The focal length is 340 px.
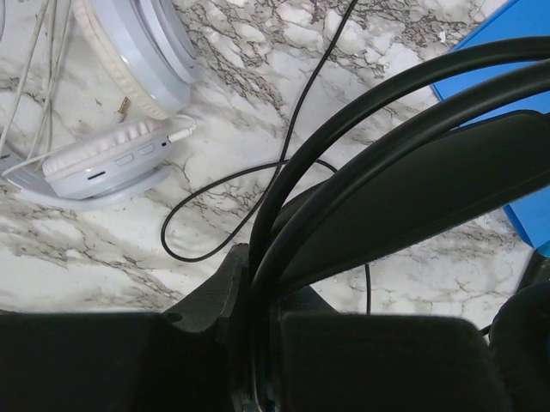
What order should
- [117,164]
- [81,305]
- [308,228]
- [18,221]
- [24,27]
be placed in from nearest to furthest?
[308,228]
[117,164]
[24,27]
[18,221]
[81,305]

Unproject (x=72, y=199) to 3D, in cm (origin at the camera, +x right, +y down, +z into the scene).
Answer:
(-15.1, -0.8, 24.6)

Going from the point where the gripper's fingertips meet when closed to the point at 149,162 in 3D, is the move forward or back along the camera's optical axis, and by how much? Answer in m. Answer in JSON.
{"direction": "forward", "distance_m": 0.085}

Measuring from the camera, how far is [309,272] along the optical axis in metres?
0.089

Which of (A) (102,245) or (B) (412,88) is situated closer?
(B) (412,88)

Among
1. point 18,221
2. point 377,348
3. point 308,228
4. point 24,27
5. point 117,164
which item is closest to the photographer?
point 377,348

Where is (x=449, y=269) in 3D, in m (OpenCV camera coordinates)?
(0.193, 0.067, 0.378)

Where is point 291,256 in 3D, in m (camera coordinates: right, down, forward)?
(0.004, 0.012, 0.088)

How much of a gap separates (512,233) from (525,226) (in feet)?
0.086

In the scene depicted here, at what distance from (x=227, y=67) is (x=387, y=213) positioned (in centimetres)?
22.8

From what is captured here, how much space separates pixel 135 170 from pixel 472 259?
0.358 metres

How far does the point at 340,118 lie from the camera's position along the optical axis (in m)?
0.096

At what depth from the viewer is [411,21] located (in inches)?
10.69

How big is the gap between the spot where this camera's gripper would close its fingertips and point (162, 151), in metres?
0.137

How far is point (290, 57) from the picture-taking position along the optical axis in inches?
10.75

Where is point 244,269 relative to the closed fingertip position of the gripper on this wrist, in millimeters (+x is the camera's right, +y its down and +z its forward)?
(-4, 0, -40)

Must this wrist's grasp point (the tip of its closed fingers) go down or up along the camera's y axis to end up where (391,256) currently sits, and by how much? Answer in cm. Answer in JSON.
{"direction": "down", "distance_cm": 3.1}

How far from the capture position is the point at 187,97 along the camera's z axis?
241 mm

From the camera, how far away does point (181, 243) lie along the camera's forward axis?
1.088 feet

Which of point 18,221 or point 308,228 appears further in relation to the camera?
point 18,221

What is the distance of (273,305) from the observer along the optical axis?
0.086 metres

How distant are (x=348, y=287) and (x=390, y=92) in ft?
1.015

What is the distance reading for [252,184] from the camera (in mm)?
314

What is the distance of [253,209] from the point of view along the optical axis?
32.3 cm

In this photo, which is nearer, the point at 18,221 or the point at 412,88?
the point at 412,88

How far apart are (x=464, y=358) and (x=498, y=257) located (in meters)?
0.421

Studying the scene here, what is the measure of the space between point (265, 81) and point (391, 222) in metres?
0.226
